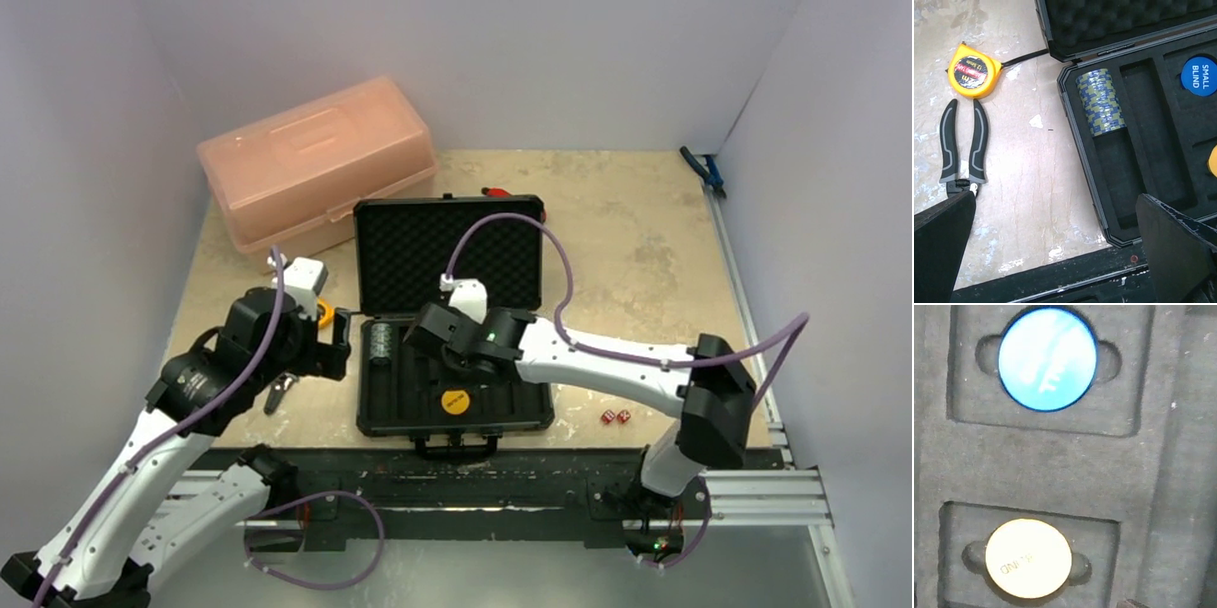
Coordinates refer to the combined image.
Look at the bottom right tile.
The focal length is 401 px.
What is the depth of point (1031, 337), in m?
0.196
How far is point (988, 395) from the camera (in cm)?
20.1
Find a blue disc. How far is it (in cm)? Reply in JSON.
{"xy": [1048, 359], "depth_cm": 19.8}
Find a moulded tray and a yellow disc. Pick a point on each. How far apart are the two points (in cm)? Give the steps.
Moulded tray: pixel (1024, 458), depth ≈ 19.4 cm
Yellow disc: pixel (1029, 556), depth ≈ 22.4 cm
Gap across the image ≈ 5.1 cm
Depth gap = 22.4 - 19.4 = 3.0 cm
Straight-line distance = √(gap across the image² + depth gap²) = √(5.1² + 3.0²) = 5.9 cm
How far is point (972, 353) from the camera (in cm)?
19.7
